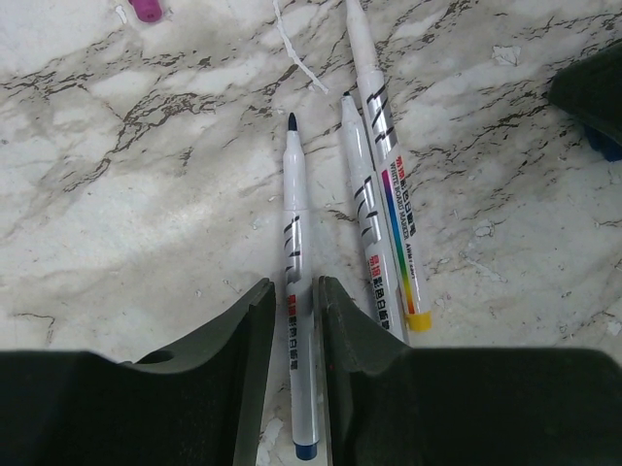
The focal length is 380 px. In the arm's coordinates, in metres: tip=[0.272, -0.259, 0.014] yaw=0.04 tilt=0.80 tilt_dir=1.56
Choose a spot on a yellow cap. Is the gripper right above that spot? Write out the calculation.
Yellow cap: pixel (420, 322)
Going straight down, the gripper lands at: (296, 285)
Offset right in the picture ≈ 0.047 m
Offset up in the picture ≈ -0.014 m
Picture right, in the arm's axes = (cos(yaw), sin(yaw)) = (cos(0.04), sin(0.04)) = (0.999, 0.040)
Picture up, in the arm's axes = (-sin(yaw), cos(yaw)) = (-0.040, 0.999)
Move = offset right · picture right + offset up · picture up = 0.047 · (0.999, 0.040) + (-0.014) · (-0.040, 0.999) = (0.048, -0.012) m
Goal = tip + move = (0.272, -0.259) + (0.048, -0.012) = (0.320, -0.271) m
Length of the move = √(0.048² + (-0.012)²) = 0.049 m
Lined up (within 0.02 m)? 0.049 ≥ 0.02, so no
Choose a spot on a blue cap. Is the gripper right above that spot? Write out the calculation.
Blue cap: pixel (305, 451)
Going straight down, the gripper lands at: (296, 285)
Offset right in the picture ≈ 0.003 m
Offset up in the picture ≈ -0.067 m
Picture right, in the arm's axes = (cos(yaw), sin(yaw)) = (cos(0.04), sin(0.04)) = (0.999, 0.040)
Picture up, in the arm's axes = (-sin(yaw), cos(yaw)) = (-0.040, 0.999)
Move = offset right · picture right + offset up · picture up = 0.003 · (0.999, 0.040) + (-0.067) · (-0.040, 0.999) = (0.006, -0.067) m
Goal = tip + move = (0.272, -0.259) + (0.006, -0.067) = (0.278, -0.326) m
Length of the move = √(0.006² + (-0.067)²) = 0.067 m
Lined up (within 0.02 m)? 0.067 ≥ 0.02, so no
